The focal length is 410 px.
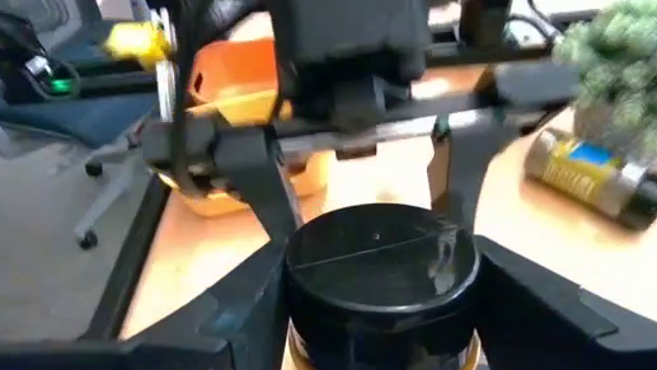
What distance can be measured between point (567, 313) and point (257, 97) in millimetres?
389

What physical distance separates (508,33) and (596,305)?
1.640 ft

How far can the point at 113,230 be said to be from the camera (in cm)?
152.3

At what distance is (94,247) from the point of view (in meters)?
1.486

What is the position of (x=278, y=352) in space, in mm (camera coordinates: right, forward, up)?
(-11, 88, -36)

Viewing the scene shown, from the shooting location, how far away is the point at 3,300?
4.535 ft

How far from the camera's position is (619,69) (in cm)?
31.4

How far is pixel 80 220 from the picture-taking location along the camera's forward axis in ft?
4.915

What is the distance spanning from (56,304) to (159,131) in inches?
58.80

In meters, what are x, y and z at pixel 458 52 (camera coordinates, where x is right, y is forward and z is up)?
(0.157, 0.497, 0.160)

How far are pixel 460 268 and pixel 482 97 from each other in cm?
11.9

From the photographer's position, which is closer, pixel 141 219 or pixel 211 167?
pixel 211 167

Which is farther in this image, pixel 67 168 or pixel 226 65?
pixel 67 168

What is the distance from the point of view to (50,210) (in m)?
1.644

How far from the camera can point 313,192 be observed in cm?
39.6

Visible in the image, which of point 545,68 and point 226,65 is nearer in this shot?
point 545,68

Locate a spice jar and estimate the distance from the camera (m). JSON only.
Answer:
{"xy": [383, 293], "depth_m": 0.079}

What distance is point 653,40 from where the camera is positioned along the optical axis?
11.42 inches
